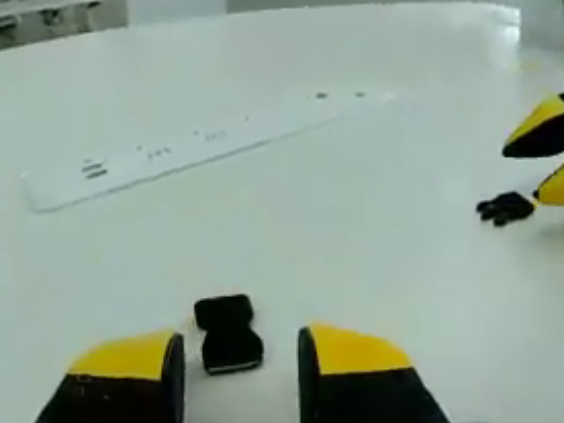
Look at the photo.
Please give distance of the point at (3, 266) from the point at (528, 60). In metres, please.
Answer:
0.648 m
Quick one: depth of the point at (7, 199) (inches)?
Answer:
8.3 in
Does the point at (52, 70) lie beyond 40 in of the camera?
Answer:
Nope
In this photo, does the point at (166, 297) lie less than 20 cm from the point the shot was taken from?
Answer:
Yep
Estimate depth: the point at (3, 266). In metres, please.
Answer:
0.166 m
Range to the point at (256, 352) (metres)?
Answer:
0.136 m
